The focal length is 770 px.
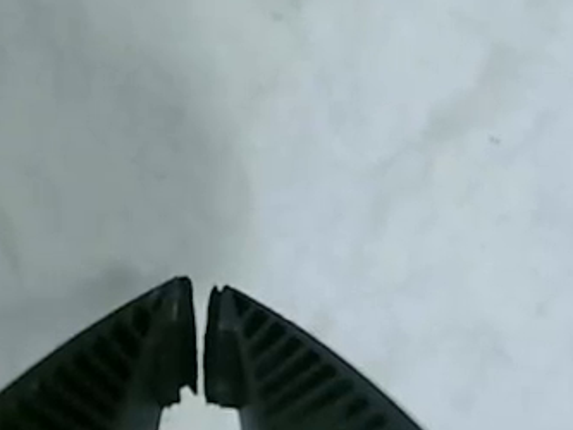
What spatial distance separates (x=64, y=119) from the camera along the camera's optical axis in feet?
0.384

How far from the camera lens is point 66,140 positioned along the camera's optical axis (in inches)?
4.62

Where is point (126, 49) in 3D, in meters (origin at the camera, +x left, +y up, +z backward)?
(0.025, 0.025, -0.118)

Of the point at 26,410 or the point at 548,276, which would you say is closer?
the point at 26,410

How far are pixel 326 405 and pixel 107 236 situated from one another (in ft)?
0.148

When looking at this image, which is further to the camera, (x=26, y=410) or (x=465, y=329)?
(x=465, y=329)

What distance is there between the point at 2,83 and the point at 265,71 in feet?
0.132

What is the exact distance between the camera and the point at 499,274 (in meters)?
0.134

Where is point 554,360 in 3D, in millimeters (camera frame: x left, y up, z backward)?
(-46, -25, -139)

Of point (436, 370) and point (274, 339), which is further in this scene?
point (436, 370)

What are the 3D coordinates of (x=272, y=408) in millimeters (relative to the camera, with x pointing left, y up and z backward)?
(2, -24, -98)

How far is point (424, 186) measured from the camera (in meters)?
0.130

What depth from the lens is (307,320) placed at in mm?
129

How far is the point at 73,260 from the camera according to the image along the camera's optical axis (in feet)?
0.394

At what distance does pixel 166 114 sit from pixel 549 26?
6.5 centimetres

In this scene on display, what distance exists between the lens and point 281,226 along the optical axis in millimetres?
126

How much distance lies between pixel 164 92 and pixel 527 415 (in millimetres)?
84

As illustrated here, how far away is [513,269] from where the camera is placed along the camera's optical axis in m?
0.135

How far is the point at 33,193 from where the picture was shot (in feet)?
0.386

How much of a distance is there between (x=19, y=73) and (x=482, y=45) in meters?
0.074

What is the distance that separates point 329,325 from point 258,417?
3.5 cm
